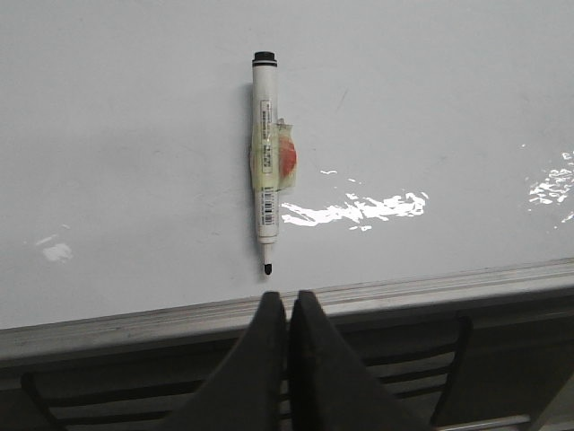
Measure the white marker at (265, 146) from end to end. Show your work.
Physical size ~ 13.4 cm
Edge pixels: (265, 52), (265, 273)
Apparent size = 273 - 52 = 221 px
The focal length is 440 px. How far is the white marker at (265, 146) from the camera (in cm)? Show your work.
Distance from the camera = focal length * physical size / apparent size = 440 * 13.4 / 221 = 26.7 cm
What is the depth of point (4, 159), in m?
0.277
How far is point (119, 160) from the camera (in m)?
0.283
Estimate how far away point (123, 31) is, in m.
0.281
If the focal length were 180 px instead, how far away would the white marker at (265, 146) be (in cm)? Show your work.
Distance from the camera = focal length * physical size / apparent size = 180 * 13.4 / 221 = 10.9 cm
